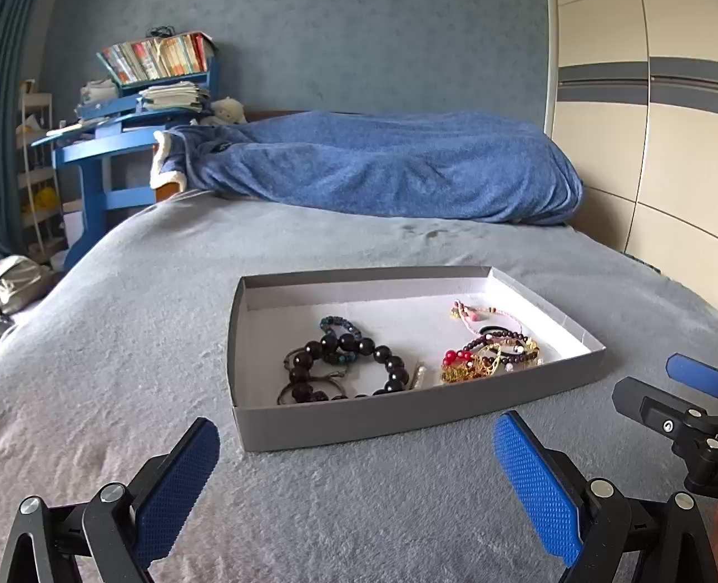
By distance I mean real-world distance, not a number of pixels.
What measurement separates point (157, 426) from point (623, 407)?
10.53 inches

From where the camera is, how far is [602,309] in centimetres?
41.7

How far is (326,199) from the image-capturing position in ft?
3.147

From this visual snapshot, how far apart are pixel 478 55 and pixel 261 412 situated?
2.152 meters

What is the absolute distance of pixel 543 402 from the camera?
22.8 cm

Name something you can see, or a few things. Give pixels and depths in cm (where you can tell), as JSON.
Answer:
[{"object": "rolled blue blanket", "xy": [386, 173], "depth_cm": 97.2}, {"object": "pink cord bracelet", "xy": [469, 312]}, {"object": "black bead bracelet", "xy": [342, 362]}, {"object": "shallow grey tray", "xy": [413, 417], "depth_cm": 19.2}]

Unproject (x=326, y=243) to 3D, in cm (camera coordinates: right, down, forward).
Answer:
(-5.5, -8.2, 57.4)

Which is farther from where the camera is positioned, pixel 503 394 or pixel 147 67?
pixel 147 67

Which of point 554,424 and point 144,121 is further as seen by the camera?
point 144,121

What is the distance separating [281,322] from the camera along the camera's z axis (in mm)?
315

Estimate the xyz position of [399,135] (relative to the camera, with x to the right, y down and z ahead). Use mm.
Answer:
(140, -552, 1118)

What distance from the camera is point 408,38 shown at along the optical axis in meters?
1.492

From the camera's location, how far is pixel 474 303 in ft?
1.247

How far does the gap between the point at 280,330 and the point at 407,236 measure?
416mm

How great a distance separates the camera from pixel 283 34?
139.0 cm

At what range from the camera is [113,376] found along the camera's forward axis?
0.212 meters

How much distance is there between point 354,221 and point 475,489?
0.681 m

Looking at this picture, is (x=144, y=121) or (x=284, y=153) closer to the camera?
(x=284, y=153)
